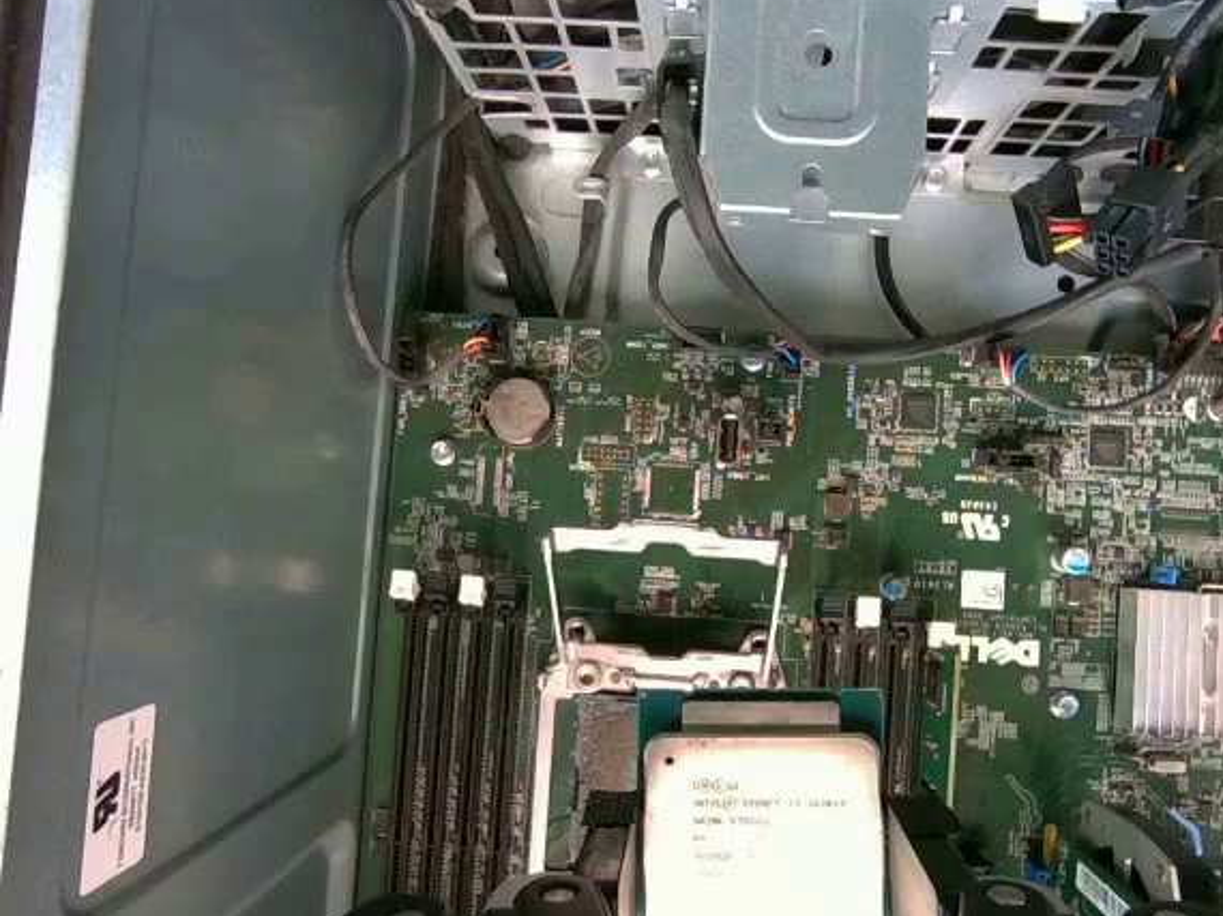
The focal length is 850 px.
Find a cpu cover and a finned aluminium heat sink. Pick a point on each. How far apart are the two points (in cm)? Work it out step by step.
Cpu cover: pixel (666, 541), depth ≈ 25.9 cm
Finned aluminium heat sink: pixel (1198, 663), depth ≈ 24.3 cm
Gap across the image ≈ 15.8 cm
Depth gap = 25.9 − 24.3 = 1.6 cm
Distance = √(gap across the image² + depth gap²) = √(15.8² + 1.6²) = 15.9 cm
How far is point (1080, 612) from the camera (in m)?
0.255
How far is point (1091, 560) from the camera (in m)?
0.255
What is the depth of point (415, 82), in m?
0.265
